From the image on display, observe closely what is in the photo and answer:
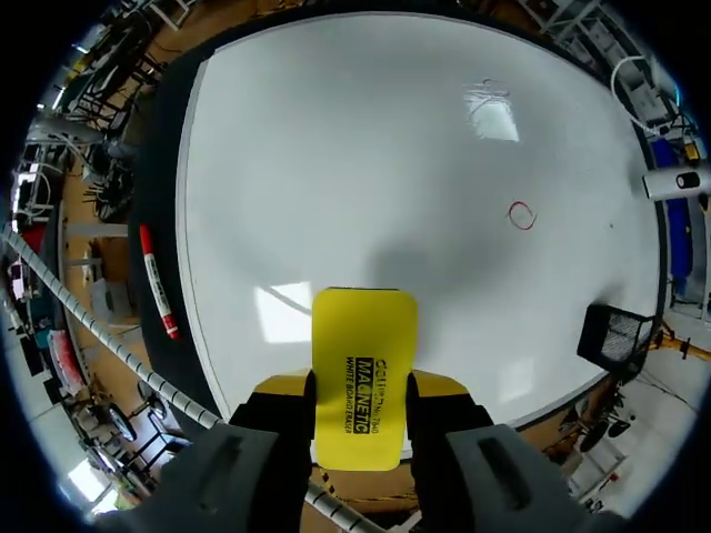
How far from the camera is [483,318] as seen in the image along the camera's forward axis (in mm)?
197

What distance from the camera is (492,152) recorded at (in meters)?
0.183

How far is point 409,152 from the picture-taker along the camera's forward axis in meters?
0.186

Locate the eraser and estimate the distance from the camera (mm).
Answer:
[366,372], 106 mm

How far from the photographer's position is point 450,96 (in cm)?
17.9

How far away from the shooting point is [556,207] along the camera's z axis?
0.185m

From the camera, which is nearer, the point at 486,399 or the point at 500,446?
the point at 500,446

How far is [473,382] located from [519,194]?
0.646 feet

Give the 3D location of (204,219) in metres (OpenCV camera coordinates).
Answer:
(-0.159, -0.053, 0.195)

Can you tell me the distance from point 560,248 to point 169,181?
46.0 centimetres

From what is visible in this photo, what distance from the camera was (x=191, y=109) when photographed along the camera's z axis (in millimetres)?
184

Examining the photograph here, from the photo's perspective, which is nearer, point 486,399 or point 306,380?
point 306,380

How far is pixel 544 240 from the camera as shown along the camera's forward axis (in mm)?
189

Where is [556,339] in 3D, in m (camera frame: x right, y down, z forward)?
(0.231, 0.080, 0.198)

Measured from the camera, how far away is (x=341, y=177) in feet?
0.622

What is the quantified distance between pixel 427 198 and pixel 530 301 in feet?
0.496

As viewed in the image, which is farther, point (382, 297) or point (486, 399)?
point (486, 399)

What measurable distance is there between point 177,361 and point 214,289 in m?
0.134
